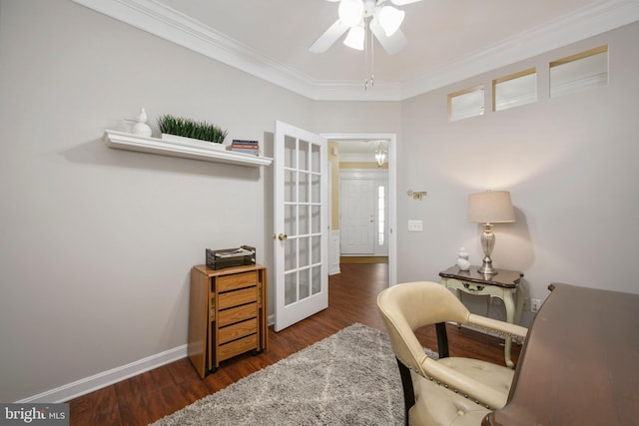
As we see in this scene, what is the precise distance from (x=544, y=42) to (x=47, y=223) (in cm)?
395

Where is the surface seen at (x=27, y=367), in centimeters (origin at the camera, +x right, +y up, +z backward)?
(-172, -91, -147)

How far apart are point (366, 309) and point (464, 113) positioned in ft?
9.61

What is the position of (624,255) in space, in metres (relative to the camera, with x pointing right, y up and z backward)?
(2.27, -0.32, -1.85)

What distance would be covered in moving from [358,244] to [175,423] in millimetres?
5290

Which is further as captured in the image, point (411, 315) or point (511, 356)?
point (511, 356)

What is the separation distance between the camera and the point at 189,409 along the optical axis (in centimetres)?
149

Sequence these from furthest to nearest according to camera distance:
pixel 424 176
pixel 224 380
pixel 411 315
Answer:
pixel 424 176 → pixel 224 380 → pixel 411 315

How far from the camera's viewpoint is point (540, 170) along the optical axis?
7.15 feet

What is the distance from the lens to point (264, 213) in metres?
2.61

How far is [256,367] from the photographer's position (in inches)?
75.7

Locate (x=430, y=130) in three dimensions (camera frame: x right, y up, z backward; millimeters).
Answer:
(1283, 955, -2877)

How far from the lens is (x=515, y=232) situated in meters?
2.30

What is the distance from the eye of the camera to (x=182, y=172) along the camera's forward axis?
2.04 m

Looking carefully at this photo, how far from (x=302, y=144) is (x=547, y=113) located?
2283 mm

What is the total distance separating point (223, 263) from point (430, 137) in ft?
8.46

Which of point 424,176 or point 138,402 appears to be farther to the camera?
point 424,176

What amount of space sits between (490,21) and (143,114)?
2787mm

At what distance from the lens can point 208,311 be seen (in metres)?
1.82

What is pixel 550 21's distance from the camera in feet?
6.70

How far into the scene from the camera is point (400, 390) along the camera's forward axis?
5.35ft

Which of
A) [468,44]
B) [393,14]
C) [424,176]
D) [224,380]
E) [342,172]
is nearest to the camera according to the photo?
[393,14]

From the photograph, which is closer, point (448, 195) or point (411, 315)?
point (411, 315)
